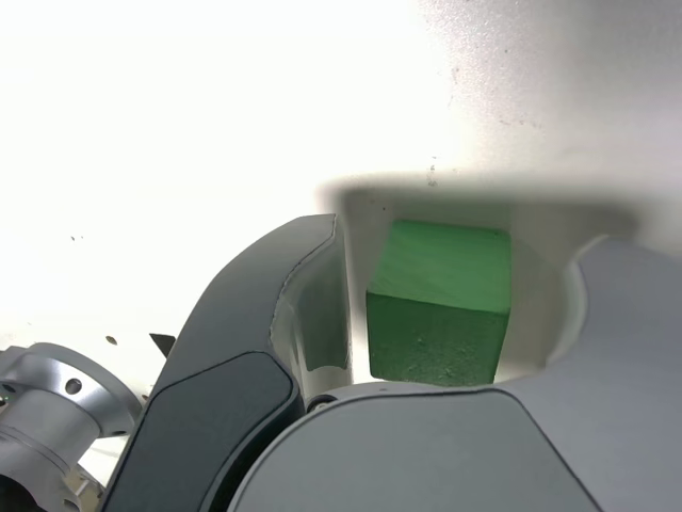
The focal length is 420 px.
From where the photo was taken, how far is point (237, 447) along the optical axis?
0.199 feet

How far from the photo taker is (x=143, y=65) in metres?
0.143

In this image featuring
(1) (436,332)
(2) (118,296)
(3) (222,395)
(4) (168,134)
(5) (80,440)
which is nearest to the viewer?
(3) (222,395)

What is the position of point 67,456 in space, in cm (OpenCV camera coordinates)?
(-19.2, 14.2, 29.4)

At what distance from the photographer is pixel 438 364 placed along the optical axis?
0.421ft

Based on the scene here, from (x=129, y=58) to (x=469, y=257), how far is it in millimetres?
133

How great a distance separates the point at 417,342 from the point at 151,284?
0.514 ft

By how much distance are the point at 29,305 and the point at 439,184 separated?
11.50 inches

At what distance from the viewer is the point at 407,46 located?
11.4 centimetres

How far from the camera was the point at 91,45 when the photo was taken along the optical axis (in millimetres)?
144

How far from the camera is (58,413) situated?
0.295 meters

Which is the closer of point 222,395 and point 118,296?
point 222,395

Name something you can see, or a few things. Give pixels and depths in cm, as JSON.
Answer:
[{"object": "green cube", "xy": [439, 309], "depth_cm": 11.6}]

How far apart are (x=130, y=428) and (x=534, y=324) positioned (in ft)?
1.039

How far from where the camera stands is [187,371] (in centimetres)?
7.3

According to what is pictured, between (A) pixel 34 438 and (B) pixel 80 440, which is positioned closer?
(A) pixel 34 438

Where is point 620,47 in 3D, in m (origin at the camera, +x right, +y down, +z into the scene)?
(0.068, -0.050, 0.099)

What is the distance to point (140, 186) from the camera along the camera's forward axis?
17.9cm
